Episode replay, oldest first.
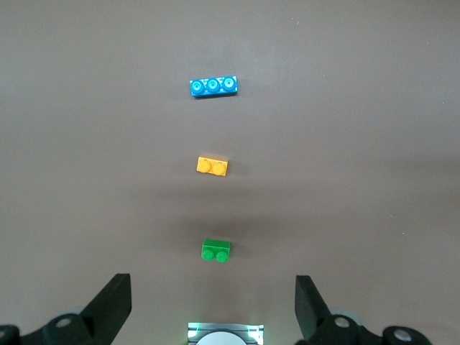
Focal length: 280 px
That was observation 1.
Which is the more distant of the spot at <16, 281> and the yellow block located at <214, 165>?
I think the spot at <16, 281>.

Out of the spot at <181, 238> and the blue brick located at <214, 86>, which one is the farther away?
The spot at <181, 238> is deeper.

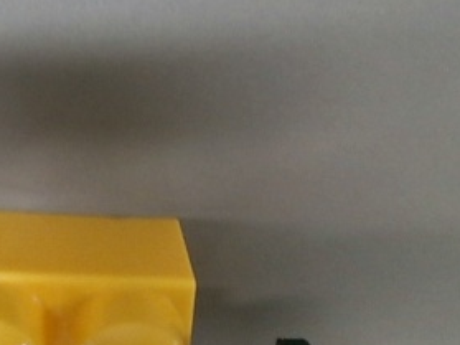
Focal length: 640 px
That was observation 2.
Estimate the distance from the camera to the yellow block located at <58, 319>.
I'd say 15.2 cm.

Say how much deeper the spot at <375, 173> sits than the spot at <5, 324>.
Looks like 5.3 cm.

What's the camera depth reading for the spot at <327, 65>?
Estimated at 17.7 cm.

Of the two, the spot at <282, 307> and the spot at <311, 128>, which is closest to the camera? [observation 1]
The nearer one is the spot at <311, 128>.

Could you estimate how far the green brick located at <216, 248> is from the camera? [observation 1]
Roughly 62.9 cm from the viewpoint.

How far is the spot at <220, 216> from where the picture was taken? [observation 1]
Roughly 65.5 cm.

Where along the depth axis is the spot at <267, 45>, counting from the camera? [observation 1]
Its depth is about 57.5 cm.

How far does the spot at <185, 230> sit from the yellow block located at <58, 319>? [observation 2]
Around 4.7 cm.

